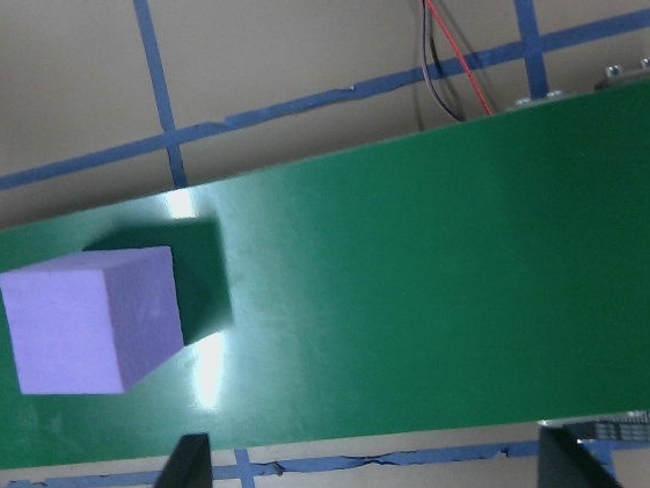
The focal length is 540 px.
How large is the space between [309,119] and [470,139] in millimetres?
121

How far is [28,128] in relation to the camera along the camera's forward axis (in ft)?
1.289

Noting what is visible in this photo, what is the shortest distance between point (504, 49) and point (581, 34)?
0.041m

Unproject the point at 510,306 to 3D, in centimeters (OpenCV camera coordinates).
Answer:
(9.0, 3.1, 26.0)

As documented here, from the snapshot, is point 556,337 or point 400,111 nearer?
point 556,337

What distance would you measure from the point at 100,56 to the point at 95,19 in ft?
0.081

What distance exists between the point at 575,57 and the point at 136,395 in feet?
1.043

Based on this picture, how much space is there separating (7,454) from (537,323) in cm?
33.1

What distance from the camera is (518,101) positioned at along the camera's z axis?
0.309 meters

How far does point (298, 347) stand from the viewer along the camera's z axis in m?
0.288

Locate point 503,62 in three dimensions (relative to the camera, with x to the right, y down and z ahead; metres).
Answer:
(0.104, -0.106, 0.310)

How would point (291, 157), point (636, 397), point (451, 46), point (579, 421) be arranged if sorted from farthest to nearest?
point (291, 157) > point (451, 46) > point (579, 421) > point (636, 397)

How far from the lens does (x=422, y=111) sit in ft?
1.064

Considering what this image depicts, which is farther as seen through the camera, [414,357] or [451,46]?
[451,46]

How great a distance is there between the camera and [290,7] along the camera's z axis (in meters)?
0.336

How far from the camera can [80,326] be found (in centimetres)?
25.2

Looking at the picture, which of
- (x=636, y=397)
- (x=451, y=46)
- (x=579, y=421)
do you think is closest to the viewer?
(x=636, y=397)

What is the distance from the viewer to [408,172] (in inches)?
10.39

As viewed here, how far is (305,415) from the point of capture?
0.951 ft

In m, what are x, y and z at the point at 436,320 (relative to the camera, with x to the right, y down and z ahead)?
(0.056, 0.039, 0.269)

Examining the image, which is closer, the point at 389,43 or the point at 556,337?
the point at 556,337

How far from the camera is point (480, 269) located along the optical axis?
262 mm

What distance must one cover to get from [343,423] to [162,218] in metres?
0.149
